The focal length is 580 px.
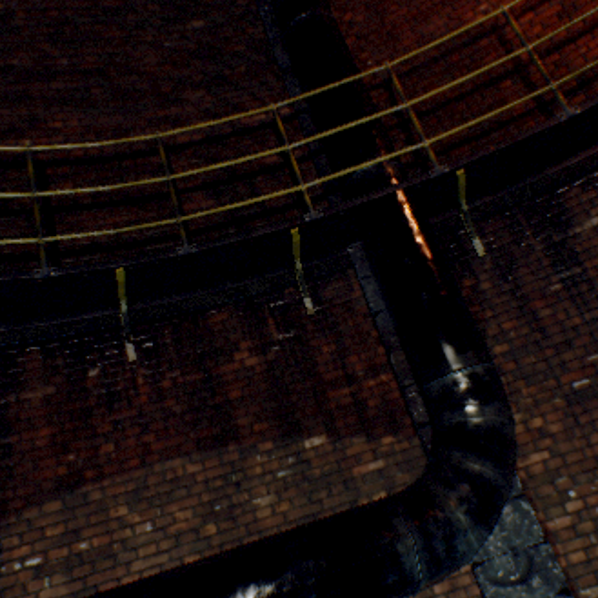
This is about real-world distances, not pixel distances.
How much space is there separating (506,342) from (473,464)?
5.83 ft

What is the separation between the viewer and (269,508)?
545 cm

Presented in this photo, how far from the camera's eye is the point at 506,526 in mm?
5178

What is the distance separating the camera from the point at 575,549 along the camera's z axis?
5.22m

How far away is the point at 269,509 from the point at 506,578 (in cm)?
205

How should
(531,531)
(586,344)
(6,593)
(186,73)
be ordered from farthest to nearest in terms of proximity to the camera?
(186,73)
(586,344)
(531,531)
(6,593)

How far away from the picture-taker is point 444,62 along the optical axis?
649cm

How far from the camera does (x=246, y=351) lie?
597cm

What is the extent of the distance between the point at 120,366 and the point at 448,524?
3293mm

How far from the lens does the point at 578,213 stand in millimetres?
5833

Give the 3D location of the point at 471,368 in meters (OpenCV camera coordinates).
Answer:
(1.35, 0.52, 4.66)

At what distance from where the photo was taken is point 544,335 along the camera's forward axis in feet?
18.7

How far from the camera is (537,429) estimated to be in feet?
18.1

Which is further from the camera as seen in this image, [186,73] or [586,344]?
[186,73]

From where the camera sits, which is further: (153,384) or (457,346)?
(153,384)

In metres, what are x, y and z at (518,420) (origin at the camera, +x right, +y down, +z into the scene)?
(2.04, 1.11, 5.58)

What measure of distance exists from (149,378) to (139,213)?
1844 millimetres

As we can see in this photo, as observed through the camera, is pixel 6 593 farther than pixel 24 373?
No

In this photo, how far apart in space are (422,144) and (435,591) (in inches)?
154

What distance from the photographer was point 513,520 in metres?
5.18

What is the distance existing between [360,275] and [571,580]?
126 inches

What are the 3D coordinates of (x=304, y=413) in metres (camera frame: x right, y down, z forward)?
(0.05, 1.09, 5.78)

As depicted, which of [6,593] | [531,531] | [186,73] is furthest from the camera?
[186,73]
